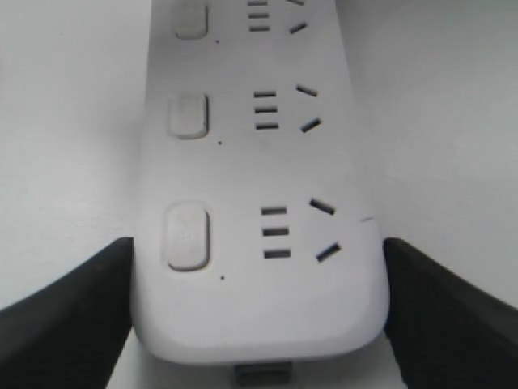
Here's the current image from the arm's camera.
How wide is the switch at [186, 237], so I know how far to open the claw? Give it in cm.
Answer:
Approx. 1.2 centimetres
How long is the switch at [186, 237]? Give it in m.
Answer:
Approx. 0.018 metres
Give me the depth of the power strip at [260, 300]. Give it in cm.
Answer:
Approx. 10.0 centimetres
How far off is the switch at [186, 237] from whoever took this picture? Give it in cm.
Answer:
Approx. 10.7 centimetres
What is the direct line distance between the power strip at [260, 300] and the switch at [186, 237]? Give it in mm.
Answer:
Approx. 26 millimetres
